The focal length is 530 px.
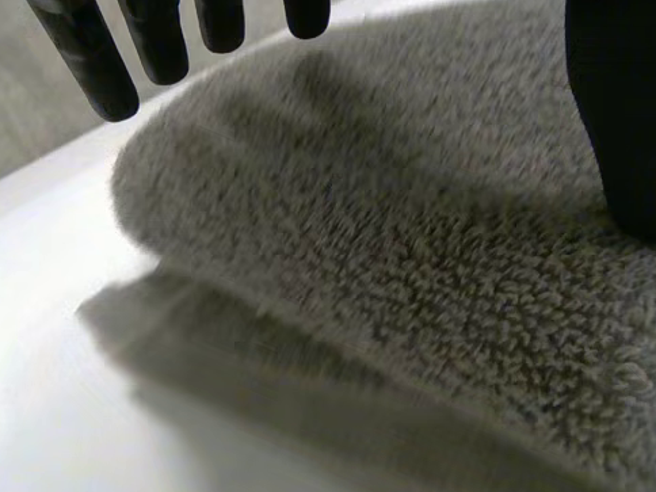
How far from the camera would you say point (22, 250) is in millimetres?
338

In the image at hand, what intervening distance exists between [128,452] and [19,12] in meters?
0.54

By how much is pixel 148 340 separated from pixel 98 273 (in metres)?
0.08

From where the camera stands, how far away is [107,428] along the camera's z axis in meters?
0.17

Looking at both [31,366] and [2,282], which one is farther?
[2,282]

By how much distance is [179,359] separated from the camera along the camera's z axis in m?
0.19

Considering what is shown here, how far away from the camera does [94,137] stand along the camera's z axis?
0.56 m

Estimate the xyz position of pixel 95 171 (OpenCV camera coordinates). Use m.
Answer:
(-0.193, -0.062, 0.437)

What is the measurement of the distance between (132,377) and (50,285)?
11.7 cm

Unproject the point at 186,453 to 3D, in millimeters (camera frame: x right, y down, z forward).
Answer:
(-42, 61, 158)

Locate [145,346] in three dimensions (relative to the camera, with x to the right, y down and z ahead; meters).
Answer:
(-0.070, 0.038, 0.203)

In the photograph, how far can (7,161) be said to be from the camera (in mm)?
561

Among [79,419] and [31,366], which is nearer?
[79,419]

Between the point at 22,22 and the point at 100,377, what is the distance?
498mm

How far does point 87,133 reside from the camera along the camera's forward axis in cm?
59.4

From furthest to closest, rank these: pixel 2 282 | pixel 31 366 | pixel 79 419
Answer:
1. pixel 2 282
2. pixel 31 366
3. pixel 79 419

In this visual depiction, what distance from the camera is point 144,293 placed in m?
0.23

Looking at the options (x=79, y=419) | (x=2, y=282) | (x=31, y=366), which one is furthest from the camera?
(x=2, y=282)

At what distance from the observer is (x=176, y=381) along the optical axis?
0.18 m

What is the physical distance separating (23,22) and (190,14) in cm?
18.5

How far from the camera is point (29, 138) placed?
0.57 meters

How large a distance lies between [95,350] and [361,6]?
57.2cm
